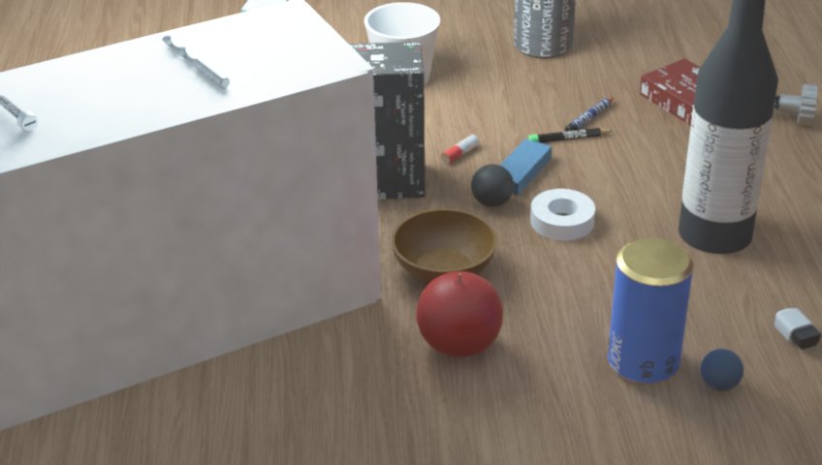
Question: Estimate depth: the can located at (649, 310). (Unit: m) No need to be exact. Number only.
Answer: 1.2

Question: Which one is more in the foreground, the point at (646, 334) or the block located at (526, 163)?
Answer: point at (646, 334)

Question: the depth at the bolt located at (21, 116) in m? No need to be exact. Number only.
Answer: 1.1

